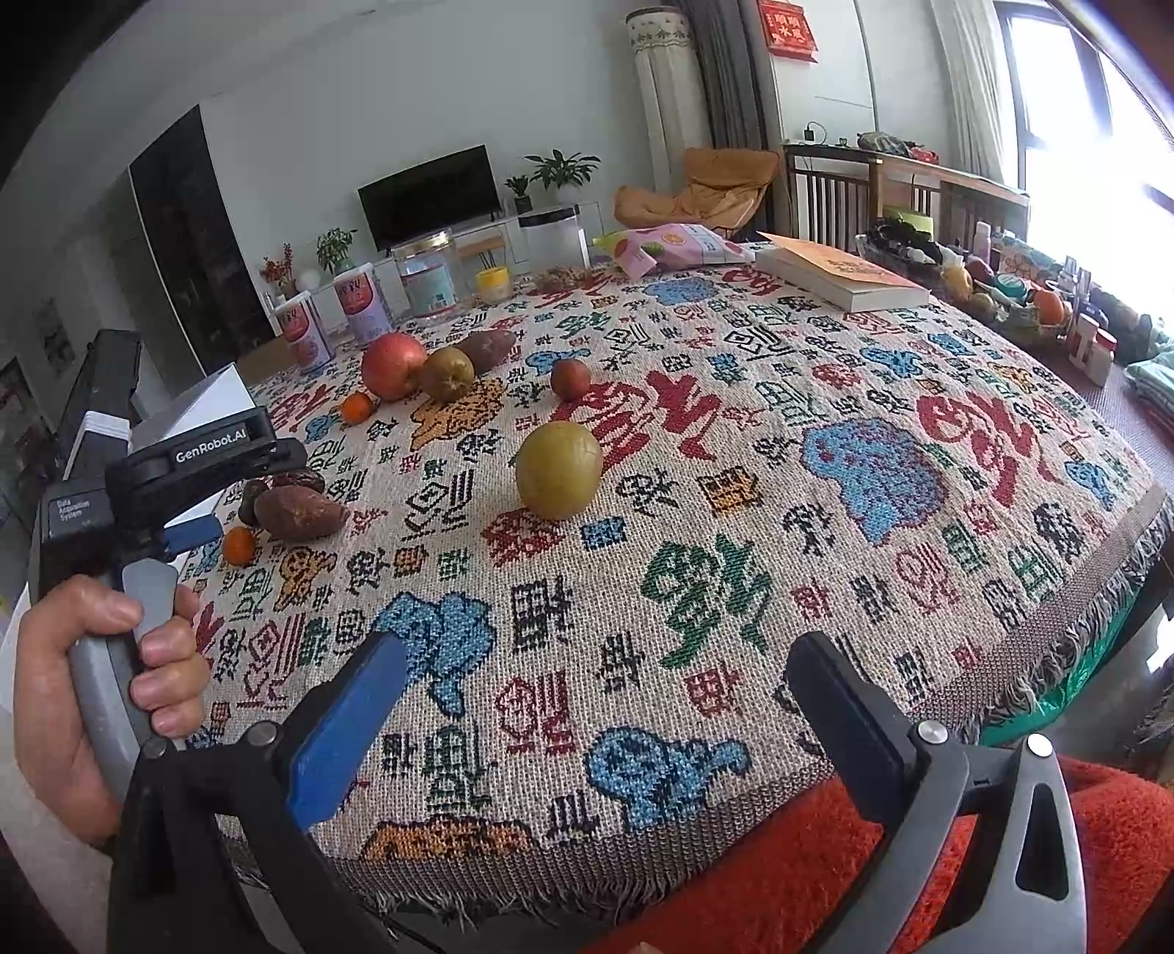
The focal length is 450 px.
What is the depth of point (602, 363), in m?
0.374
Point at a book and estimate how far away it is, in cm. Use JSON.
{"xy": [829, 273], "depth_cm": 40.8}
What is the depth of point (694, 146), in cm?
203.8
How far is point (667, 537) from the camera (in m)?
0.231
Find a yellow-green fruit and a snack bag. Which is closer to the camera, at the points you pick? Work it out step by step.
Yellow-green fruit: at (560, 459), depth ≈ 22.8 cm
Snack bag: at (666, 246), depth ≈ 53.0 cm
Comparison: 22.8 < 53.0
Closer: yellow-green fruit
